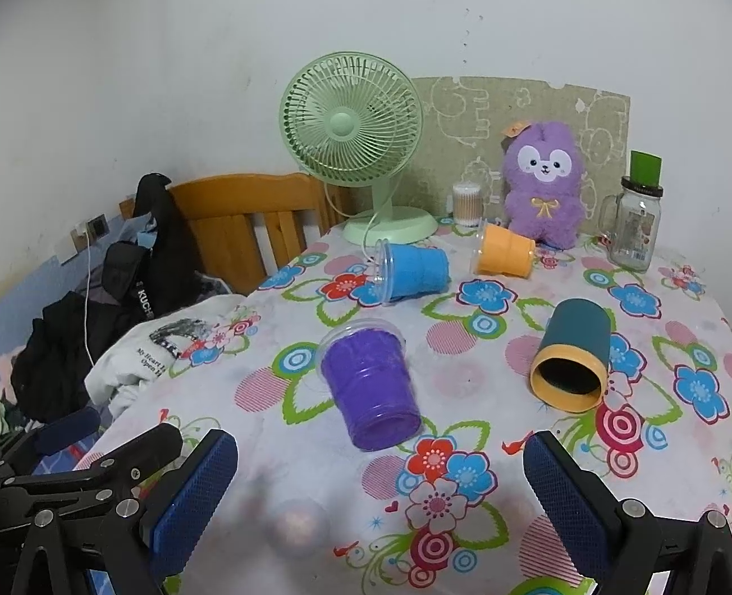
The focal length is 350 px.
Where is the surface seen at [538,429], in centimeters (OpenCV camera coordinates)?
(13.7, 10.2, 23.5)

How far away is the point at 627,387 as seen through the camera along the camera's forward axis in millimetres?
249

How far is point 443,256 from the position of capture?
0.408m

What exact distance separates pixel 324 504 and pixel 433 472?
0.081 meters

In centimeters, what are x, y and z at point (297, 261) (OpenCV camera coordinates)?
(-11.4, -6.1, 57.1)

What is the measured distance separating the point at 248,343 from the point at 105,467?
0.293m

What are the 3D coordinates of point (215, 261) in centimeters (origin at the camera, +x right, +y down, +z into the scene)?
(-46.8, -11.9, 100.3)

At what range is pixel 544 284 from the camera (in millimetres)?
419

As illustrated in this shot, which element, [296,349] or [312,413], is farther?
[296,349]

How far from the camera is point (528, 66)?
45.9 centimetres

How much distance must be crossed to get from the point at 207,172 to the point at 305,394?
0.823 metres

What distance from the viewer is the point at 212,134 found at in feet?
2.619

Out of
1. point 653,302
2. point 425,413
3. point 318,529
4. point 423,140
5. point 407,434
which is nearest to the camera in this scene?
point 318,529

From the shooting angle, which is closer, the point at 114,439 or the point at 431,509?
the point at 431,509

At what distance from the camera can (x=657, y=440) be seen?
0.631ft

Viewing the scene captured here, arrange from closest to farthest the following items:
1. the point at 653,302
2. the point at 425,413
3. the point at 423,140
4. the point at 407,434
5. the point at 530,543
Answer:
the point at 530,543 → the point at 407,434 → the point at 425,413 → the point at 653,302 → the point at 423,140

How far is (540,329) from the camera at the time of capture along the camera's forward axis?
1.117 feet

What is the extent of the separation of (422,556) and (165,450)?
0.533 feet

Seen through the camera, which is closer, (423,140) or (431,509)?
(431,509)

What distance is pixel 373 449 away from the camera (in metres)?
0.244

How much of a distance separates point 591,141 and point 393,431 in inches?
23.31

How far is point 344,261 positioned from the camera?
21.44 inches

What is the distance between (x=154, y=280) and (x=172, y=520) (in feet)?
3.103
